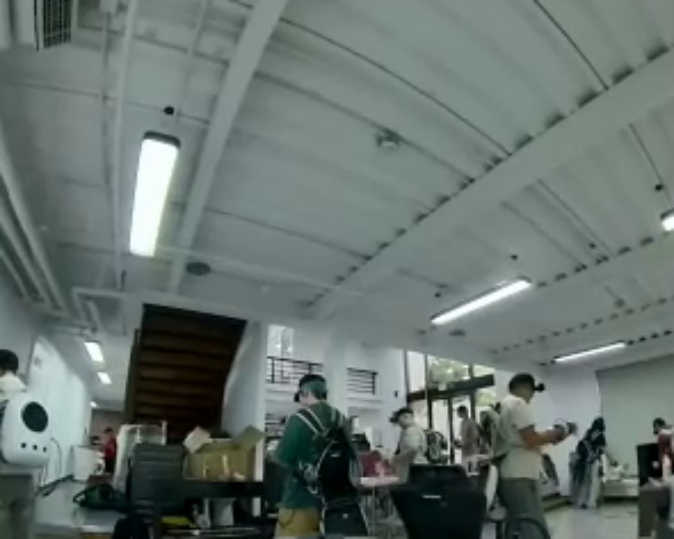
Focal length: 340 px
- How far is the spot at pixel (158, 284) from where the picture was taken?
[A] 12 feet
[B] 21 feet
- A
- Find the depth of the spot at pixel (389, 521).
[A] 7 feet
[B] 12 feet
- B
- Let me check the distance from the spot at pixel (606, 387) to the spot at pixel (469, 377).
[A] 19 feet
[B] 9 feet
- B
